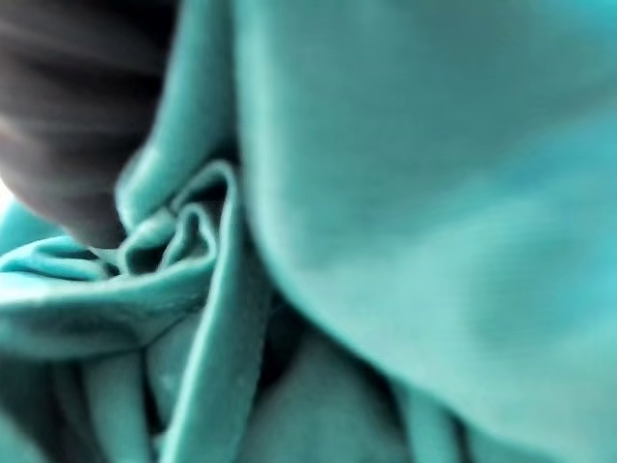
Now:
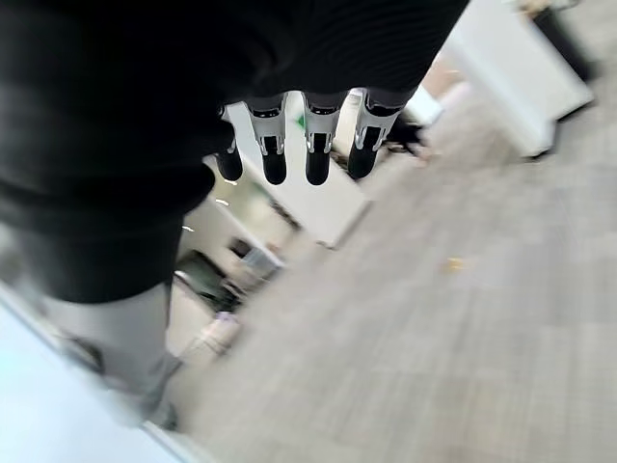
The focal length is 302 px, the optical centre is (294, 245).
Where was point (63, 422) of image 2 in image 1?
out of view
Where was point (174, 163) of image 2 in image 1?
on the gripper
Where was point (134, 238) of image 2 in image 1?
on the gripper
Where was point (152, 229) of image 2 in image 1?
on the gripper
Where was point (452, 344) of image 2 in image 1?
out of view
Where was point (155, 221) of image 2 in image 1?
on the gripper
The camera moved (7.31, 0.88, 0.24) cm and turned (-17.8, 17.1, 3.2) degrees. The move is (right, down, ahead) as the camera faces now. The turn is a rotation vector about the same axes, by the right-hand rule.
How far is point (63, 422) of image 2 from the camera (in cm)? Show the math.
Same point in image 1: out of view, so can't triangulate
Estimated depth ≈ 47.0 cm
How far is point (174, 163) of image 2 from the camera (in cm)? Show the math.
Same point in image 1: it moves with the camera, so can't triangulate
Estimated depth ≈ 5.5 cm
